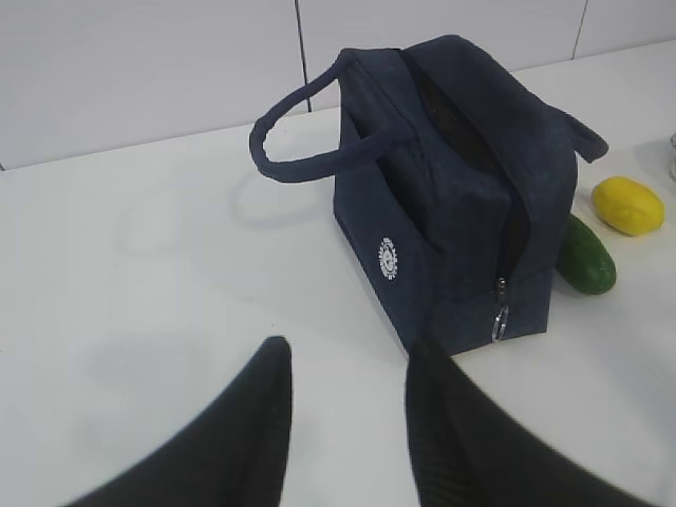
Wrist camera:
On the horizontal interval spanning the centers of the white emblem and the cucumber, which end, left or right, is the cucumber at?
Right.
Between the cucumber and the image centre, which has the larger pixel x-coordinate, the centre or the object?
The object.
